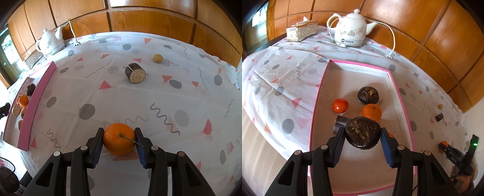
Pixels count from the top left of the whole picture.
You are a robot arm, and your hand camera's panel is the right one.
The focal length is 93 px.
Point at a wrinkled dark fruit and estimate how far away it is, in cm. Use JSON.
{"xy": [368, 95], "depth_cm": 19.6}
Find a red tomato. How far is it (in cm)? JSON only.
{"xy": [340, 105], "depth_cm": 16.6}
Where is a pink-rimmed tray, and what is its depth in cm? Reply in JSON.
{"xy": [320, 90], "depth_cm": 17.3}
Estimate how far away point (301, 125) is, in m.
0.145
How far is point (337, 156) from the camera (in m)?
0.074
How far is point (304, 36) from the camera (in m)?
0.325
